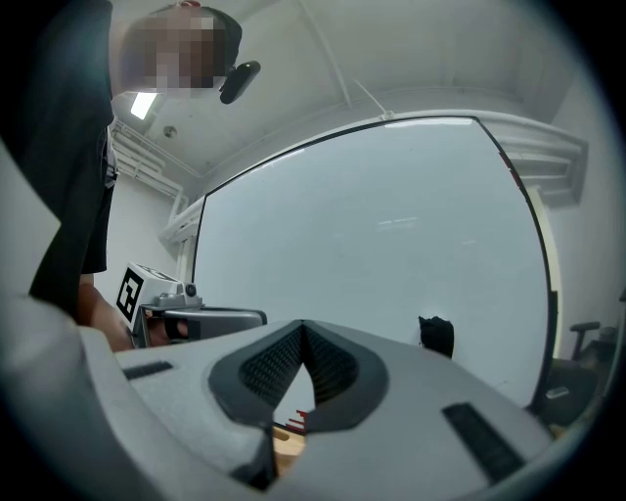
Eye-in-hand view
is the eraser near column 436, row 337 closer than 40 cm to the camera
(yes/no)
yes
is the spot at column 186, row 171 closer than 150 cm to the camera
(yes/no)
no
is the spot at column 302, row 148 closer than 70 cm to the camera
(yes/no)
yes
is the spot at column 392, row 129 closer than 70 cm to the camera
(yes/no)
yes
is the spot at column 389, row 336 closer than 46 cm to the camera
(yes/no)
yes
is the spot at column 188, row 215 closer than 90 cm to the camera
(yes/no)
no
